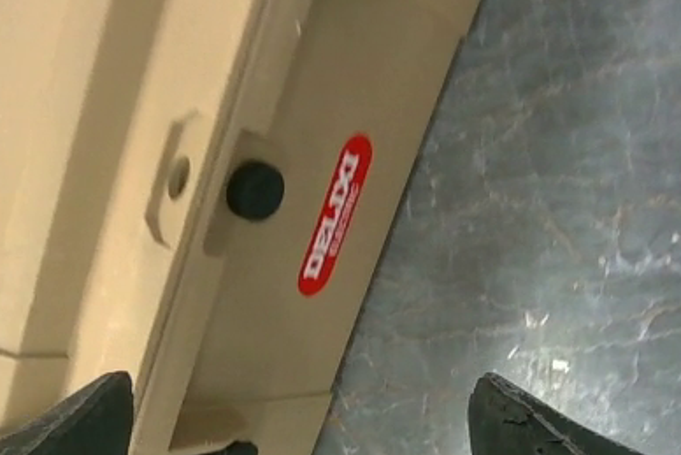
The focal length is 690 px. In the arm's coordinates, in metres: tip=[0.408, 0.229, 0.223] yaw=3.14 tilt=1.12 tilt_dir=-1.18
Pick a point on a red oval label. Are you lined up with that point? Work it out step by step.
Red oval label: at (355, 157)
Spot straight below the gripper: (583, 381)
Error right in the image ≈ -0.075 m
Error up in the image ≈ 0.103 m
Image right, in the arm's axes = (cos(yaw), sin(yaw)) = (cos(3.14), sin(3.14)) = (-1.000, 0.002)
Image up, in the arm's axes = (-sin(yaw), cos(yaw)) = (-0.002, -1.000)
Move = error right · image right + error up · image up = -0.075 · (-1.000, 0.002) + 0.103 · (-0.002, -1.000) = (0.075, -0.103) m
Target = tip + move = (0.408, 0.229) + (0.075, -0.103) = (0.483, 0.126) m
Distance to move = √(0.075² + (-0.103)²) = 0.127 m
Lined up (within 0.02 m)? 0.127 ≥ 0.02, so no
